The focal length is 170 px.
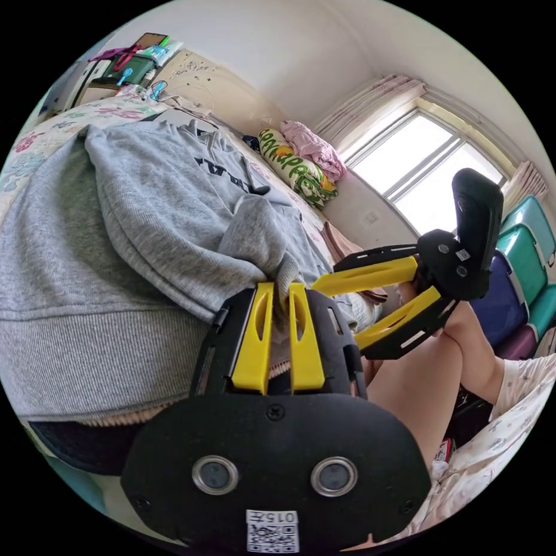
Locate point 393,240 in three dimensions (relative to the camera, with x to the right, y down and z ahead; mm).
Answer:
(1204, -402, 1490)

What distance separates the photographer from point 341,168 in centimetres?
167.1

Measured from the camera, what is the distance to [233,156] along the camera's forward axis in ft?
2.06

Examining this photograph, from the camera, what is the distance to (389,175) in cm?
174.5

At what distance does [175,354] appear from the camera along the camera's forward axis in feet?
0.38

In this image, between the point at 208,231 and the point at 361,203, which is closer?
the point at 208,231

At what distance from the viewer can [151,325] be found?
0.361 ft

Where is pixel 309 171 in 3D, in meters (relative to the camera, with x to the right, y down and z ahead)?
(0.307, -1.071, 1.484)

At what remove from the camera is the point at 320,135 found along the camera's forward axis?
2007mm

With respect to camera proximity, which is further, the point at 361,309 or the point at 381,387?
the point at 361,309

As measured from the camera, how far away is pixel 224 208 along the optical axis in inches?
11.47

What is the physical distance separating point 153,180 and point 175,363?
0.27 metres

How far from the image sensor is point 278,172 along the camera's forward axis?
158.6 centimetres

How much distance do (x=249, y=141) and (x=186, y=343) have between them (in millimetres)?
2553

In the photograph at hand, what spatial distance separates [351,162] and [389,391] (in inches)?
114.42

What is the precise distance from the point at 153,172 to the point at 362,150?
2895 mm

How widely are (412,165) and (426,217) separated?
0.79 m

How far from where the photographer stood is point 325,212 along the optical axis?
2.06 metres

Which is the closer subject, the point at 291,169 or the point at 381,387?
the point at 381,387

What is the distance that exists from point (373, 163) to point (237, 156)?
7.584 feet

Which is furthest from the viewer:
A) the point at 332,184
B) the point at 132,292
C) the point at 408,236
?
the point at 332,184

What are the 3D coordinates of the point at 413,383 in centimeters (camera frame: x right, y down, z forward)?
(20.1, 15.5, 16.7)

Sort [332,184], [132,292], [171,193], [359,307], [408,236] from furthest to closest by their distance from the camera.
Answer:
[332,184]
[408,236]
[359,307]
[171,193]
[132,292]
